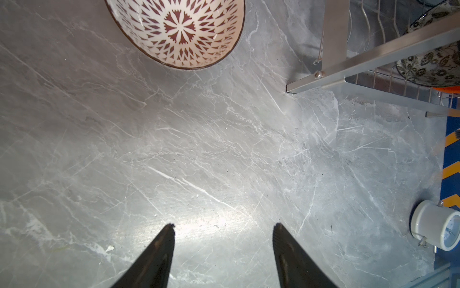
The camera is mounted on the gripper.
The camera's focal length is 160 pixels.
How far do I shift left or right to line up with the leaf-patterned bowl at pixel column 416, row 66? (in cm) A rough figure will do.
right: 33 centimeters
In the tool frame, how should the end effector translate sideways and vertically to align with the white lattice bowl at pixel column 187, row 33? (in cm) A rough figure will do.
left: 4 centimeters, up: 11 centimeters
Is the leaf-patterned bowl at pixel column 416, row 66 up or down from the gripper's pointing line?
up
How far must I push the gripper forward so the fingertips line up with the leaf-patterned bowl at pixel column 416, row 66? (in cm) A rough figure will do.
24 centimeters
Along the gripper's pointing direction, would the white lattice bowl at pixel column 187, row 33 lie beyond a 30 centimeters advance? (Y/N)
N
